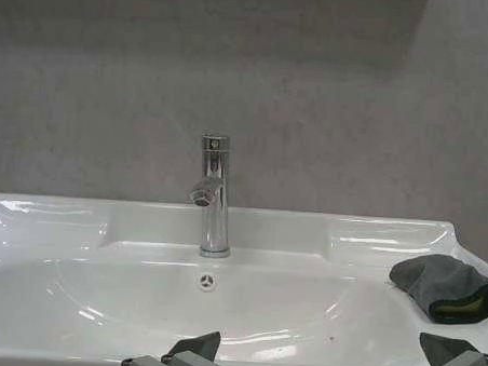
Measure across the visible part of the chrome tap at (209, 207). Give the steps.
True span ≈ 19.2 cm
Endpoints: (209, 134), (209, 256)
Span in pixels = 256 - 134 = 122 px
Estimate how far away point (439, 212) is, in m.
0.754
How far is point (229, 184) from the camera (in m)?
0.736
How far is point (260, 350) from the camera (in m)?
0.620
